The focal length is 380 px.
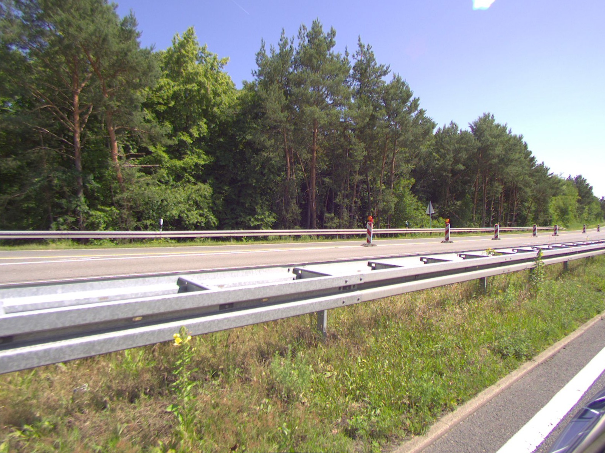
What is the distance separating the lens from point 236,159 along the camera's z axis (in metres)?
29.2

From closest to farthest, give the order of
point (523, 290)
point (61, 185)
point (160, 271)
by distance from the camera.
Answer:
point (523, 290), point (160, 271), point (61, 185)

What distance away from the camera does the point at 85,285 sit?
20.7ft

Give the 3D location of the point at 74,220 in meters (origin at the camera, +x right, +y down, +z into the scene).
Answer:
(-15.06, -0.39, 24.34)

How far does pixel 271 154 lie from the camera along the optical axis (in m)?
26.3

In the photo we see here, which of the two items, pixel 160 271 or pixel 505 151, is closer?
pixel 160 271

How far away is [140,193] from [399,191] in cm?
2442

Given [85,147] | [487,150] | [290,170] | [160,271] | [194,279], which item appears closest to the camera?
[194,279]

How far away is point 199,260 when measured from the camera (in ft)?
35.9

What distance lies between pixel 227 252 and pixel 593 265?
11.3 meters

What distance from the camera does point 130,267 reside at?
356 inches

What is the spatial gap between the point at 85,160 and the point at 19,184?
6498mm

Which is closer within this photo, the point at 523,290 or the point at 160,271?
the point at 523,290

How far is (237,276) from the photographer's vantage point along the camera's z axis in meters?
7.68

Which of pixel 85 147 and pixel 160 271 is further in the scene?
pixel 85 147

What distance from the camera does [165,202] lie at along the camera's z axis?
24009 mm

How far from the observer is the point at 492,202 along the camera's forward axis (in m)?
55.7

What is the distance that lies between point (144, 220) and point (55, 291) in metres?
18.8

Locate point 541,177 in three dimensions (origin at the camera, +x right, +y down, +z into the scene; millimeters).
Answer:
(39626, -7899, 63298)

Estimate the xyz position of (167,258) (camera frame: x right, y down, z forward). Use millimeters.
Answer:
(-4157, 931, 11420)

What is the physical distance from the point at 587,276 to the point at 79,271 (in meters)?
12.0

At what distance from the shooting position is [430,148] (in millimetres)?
53126

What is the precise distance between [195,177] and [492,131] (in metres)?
38.4
